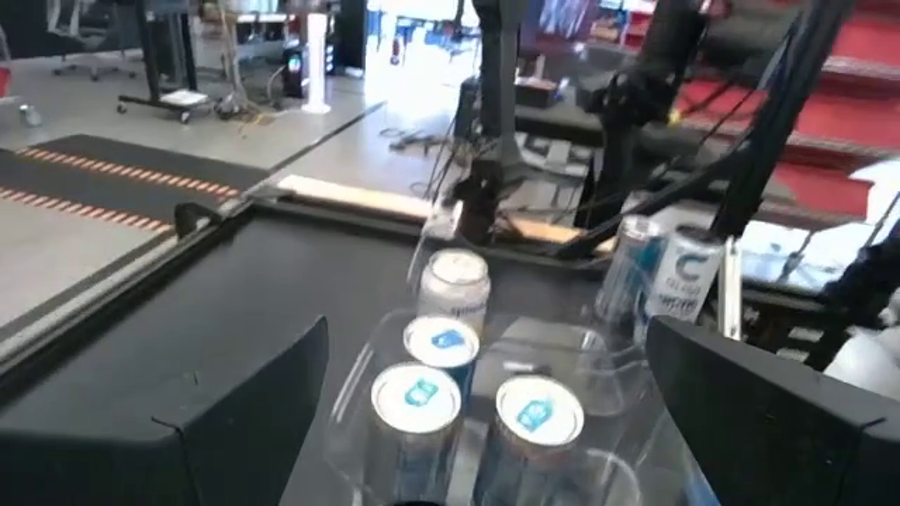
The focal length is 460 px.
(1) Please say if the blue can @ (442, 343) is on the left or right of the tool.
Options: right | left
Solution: left
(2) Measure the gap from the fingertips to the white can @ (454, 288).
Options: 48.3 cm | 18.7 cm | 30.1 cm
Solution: 30.1 cm
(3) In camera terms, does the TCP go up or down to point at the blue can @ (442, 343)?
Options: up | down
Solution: down
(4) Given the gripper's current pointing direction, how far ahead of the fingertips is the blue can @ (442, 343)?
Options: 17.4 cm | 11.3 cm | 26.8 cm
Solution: 17.4 cm
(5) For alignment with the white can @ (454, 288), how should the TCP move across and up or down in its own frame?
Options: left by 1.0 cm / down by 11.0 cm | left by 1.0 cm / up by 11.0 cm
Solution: left by 1.0 cm / down by 11.0 cm
